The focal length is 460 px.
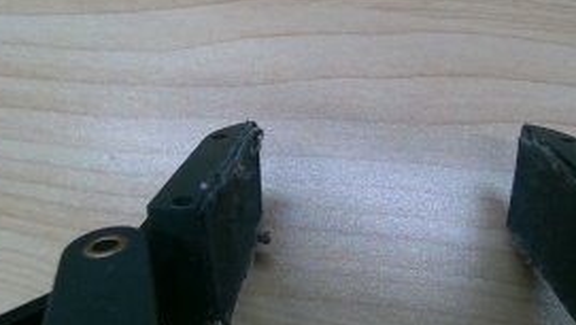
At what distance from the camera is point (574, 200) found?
0.067m

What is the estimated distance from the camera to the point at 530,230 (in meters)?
0.081

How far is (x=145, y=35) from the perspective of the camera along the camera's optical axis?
138 millimetres

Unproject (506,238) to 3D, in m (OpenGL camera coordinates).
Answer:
(0.049, -0.017, -0.099)

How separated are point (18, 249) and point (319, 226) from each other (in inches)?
2.66

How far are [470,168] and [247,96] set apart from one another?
60 millimetres

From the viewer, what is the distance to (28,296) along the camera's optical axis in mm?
107

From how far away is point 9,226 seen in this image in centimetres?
11.5

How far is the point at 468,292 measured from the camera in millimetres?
96

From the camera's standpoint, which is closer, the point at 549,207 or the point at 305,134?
the point at 549,207

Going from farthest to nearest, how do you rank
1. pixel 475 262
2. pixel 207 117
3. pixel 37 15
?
pixel 37 15
pixel 207 117
pixel 475 262

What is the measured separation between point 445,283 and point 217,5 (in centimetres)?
10.2

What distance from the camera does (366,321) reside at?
0.314 ft

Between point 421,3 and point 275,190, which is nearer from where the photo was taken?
point 275,190

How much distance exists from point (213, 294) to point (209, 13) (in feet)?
0.313

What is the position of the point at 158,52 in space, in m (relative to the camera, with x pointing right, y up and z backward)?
(-0.036, 0.031, -0.135)

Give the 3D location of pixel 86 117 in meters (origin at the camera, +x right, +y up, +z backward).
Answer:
(-0.052, 0.012, -0.127)

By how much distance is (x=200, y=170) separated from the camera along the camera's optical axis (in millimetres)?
75

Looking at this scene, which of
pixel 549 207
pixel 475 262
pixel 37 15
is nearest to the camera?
pixel 549 207

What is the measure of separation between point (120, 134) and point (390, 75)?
0.236 ft

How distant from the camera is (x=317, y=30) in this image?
0.435ft

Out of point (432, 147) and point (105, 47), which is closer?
point (432, 147)
